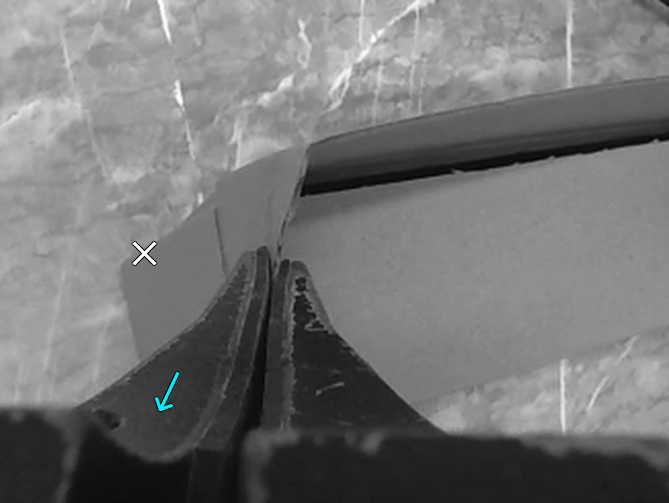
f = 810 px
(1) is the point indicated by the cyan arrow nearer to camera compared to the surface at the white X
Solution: Yes
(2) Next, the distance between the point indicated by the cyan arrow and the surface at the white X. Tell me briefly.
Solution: About 15.8 centimeters.
